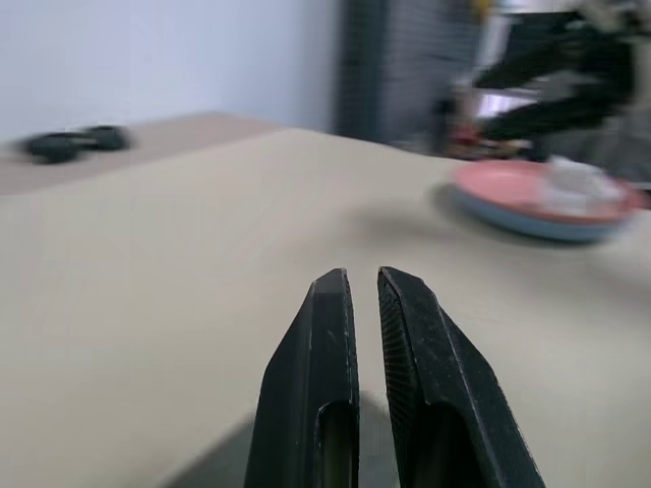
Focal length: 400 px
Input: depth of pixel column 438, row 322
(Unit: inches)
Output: 3 in.
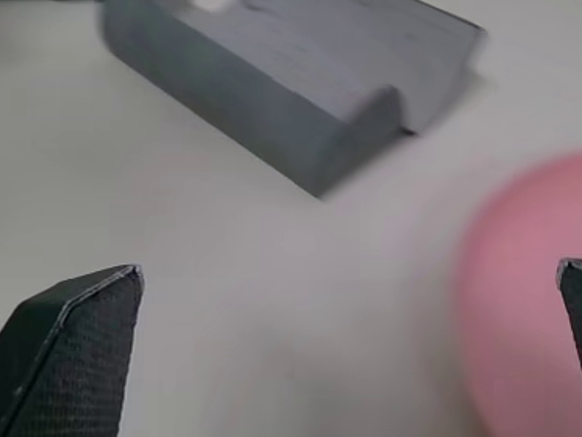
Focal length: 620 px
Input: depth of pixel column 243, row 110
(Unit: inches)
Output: 10 in.
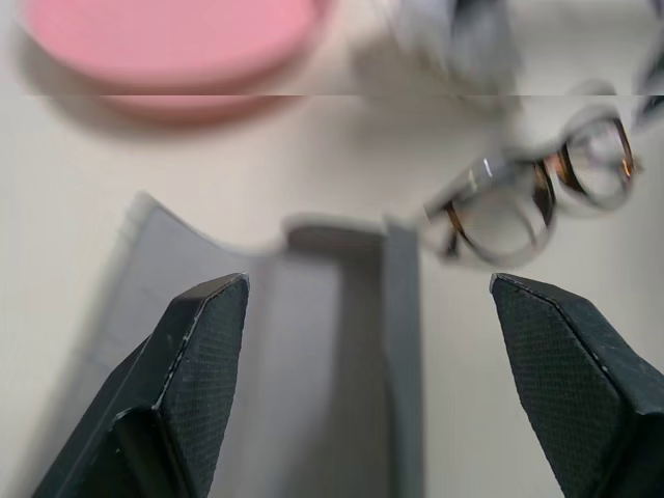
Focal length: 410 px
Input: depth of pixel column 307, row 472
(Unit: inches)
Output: 5 in.
